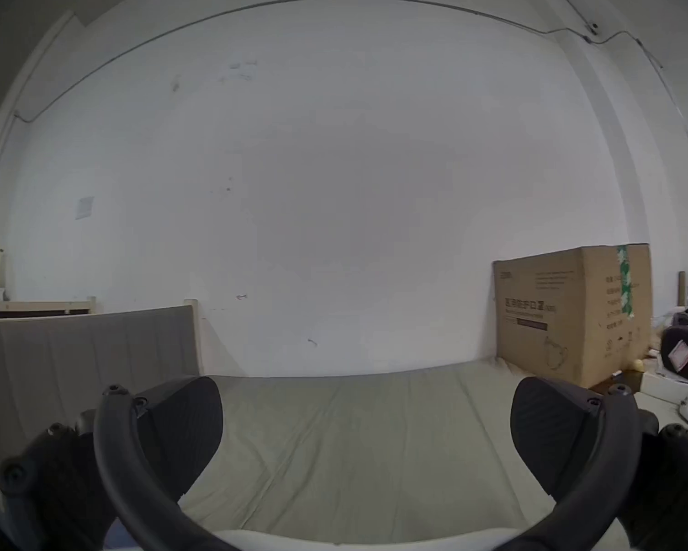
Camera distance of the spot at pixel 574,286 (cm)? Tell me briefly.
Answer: The depth is 63 cm.
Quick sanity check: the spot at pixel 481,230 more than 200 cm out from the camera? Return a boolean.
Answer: False
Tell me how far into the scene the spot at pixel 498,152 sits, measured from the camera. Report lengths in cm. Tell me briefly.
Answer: About 121 cm from the camera.
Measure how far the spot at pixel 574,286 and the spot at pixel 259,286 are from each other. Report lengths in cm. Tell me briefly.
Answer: About 130 cm.
